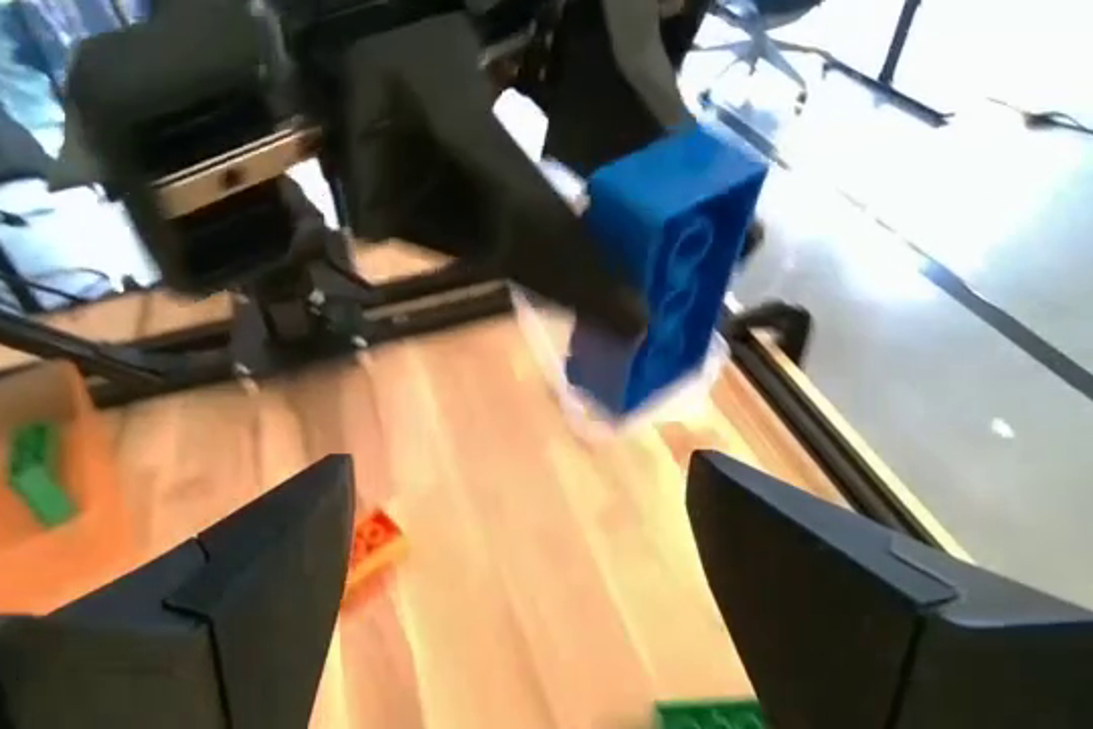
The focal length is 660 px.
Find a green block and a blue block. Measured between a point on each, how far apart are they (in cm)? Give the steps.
Green block: pixel (37, 438), depth ≈ 53.7 cm
Blue block: pixel (677, 193), depth ≈ 14.3 cm
Offset in the image plane ≈ 41.2 cm
Depth offset = 53.7 − 14.3 = 39.4 cm
Straight-line distance = √(offset in the image plane² + depth offset²) = √(41.2² + 39.4²) = 57.0 cm
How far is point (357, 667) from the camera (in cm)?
40.8
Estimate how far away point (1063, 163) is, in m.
2.344
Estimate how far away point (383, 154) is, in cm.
14.8
